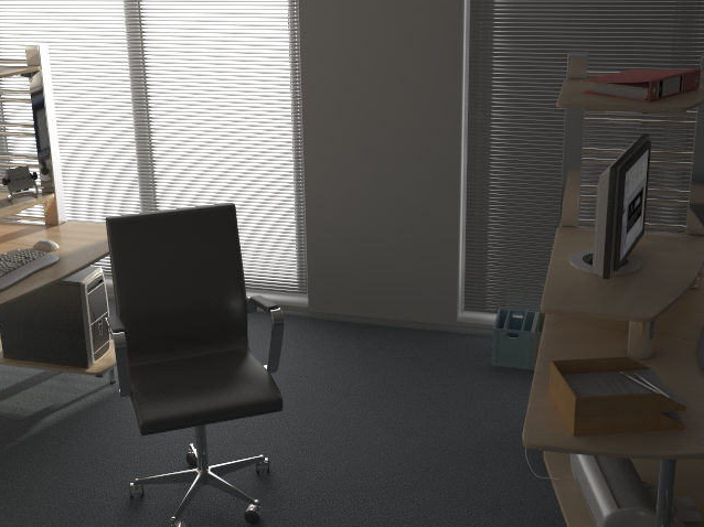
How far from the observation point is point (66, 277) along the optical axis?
3.90 metres

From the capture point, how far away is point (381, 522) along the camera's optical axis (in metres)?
3.58

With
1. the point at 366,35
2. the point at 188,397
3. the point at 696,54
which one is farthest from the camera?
the point at 366,35

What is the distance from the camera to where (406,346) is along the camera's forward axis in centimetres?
493

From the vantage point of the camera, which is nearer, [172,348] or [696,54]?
[172,348]

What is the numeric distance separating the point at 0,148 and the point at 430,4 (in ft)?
8.67

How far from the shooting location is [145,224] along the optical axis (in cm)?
358

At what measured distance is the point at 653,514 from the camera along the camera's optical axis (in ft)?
9.49

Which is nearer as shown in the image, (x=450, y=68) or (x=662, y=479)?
(x=662, y=479)

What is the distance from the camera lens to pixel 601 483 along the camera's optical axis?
303cm

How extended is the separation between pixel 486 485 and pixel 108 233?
1.71 meters

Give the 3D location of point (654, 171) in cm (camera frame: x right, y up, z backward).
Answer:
(142, 43, -463)

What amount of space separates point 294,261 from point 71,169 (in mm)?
1386

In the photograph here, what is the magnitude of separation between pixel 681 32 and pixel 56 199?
115 inches

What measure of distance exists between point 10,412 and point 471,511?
2.09 m

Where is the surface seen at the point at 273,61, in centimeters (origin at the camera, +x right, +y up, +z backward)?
(-40, 103, -491)

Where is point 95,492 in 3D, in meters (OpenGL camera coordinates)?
(-0.98, -0.87, -3.77)

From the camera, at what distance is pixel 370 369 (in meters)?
4.70

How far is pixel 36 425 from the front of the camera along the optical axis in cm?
424

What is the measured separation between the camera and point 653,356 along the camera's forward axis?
3.15 metres

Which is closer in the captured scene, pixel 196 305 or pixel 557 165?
pixel 196 305

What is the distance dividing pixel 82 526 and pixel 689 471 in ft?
6.98

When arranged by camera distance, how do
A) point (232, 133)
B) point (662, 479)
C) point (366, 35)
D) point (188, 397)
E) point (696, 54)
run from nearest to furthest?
point (662, 479)
point (188, 397)
point (696, 54)
point (366, 35)
point (232, 133)
